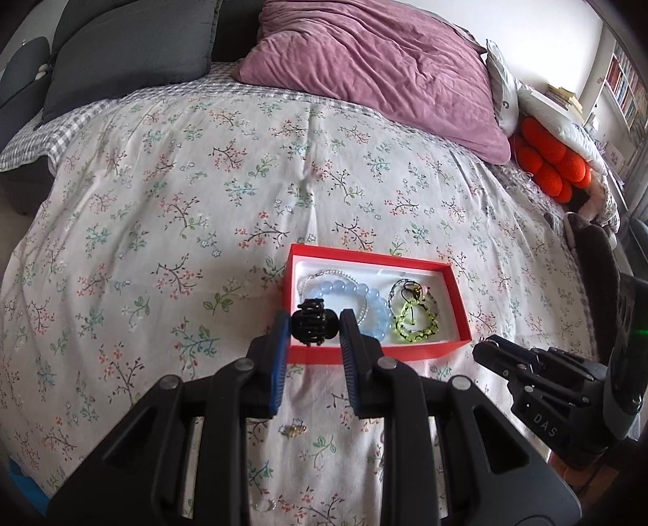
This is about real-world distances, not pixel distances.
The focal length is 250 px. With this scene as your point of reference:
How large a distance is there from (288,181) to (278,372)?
29.8 cm

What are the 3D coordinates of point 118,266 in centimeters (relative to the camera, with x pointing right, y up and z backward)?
(-22.0, -1.3, -21.7)

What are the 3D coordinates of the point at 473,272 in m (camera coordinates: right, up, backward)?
(0.244, -0.027, -0.323)

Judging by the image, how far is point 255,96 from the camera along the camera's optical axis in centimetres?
41.3

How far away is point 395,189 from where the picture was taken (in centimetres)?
36.3

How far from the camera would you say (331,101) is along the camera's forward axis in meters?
0.448

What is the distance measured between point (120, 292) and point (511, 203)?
726 mm

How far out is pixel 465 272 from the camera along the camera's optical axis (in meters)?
0.318

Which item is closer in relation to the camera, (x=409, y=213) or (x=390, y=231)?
(x=390, y=231)

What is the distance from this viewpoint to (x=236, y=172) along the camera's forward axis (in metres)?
0.329

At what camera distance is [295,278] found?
0.707 ft

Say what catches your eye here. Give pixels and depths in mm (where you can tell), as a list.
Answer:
- small clear ring [265, 505]
- red box [322, 355]: 186 mm
- purple pillow [365, 69]: 471 mm
- blue bead bracelet [375, 308]

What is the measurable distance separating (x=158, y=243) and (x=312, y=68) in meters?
0.494

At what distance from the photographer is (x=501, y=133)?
558 mm

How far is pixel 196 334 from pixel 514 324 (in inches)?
16.84

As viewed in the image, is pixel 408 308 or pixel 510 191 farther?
pixel 510 191

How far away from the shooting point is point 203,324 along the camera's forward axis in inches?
8.06

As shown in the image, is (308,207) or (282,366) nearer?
(282,366)
